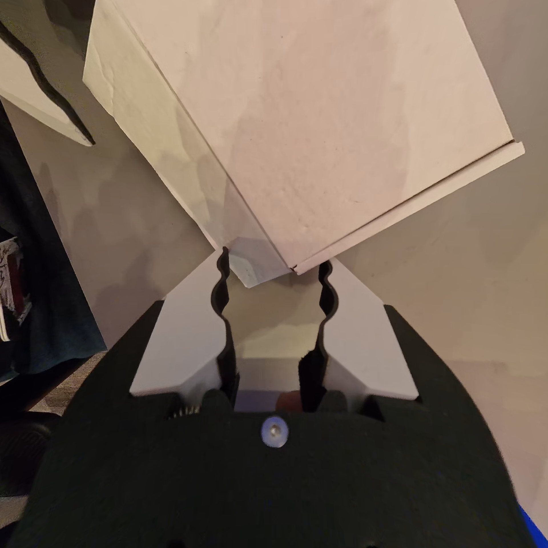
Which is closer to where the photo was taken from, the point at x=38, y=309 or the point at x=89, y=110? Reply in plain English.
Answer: Of the point at x=38, y=309 and the point at x=89, y=110, nearest the camera position is the point at x=89, y=110.
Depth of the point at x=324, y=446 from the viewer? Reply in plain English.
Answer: From the viewpoint of this photo, the point at x=324, y=446 is 5 cm away.
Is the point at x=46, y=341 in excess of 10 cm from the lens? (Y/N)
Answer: Y
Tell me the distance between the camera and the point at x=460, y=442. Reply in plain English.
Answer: The depth of the point at x=460, y=442 is 5 cm.
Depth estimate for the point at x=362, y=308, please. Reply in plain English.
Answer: In this image, the depth of the point at x=362, y=308 is roughly 9 cm.
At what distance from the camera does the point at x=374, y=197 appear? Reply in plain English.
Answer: The camera is separated from the point at x=374, y=197 by 10 cm.
